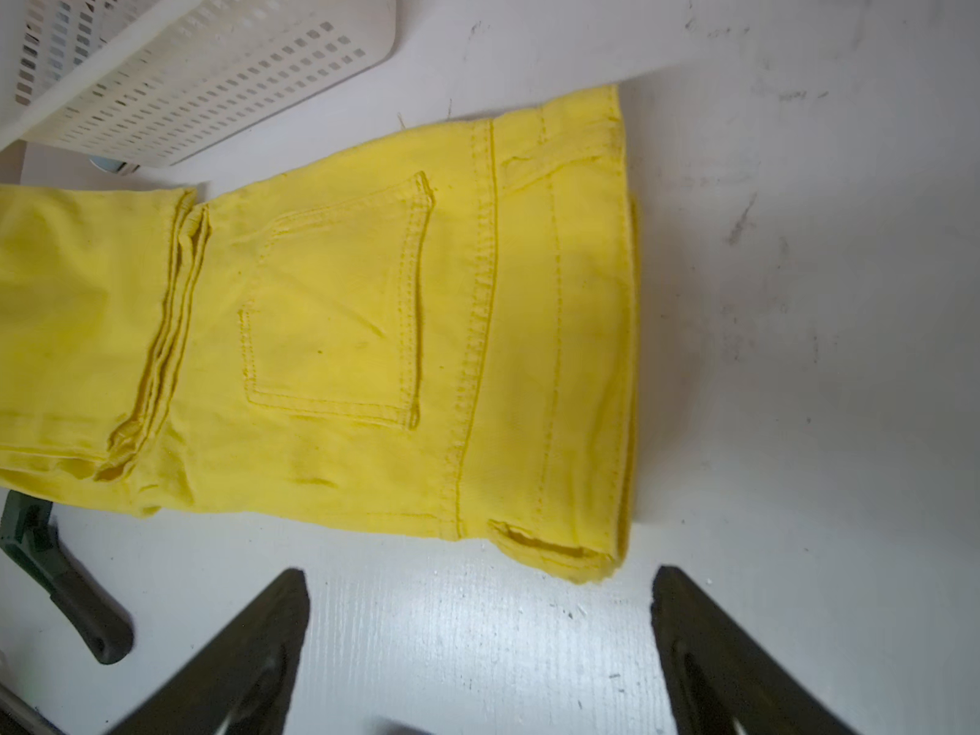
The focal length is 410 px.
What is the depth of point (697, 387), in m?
0.17
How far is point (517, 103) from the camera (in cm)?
22.2
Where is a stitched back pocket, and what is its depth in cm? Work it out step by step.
Location: (327, 315)
Edges: (324, 414), (340, 202)
Size in pixels = sqrt((340 - 324)**2 + (414 - 202)**2) = 213 px
Actual size ~ 11.3 cm
Depth = focal length * actual size / size in pixels = 410 * 11.3 / 213 = 21.8 cm
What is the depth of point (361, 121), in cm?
27.0
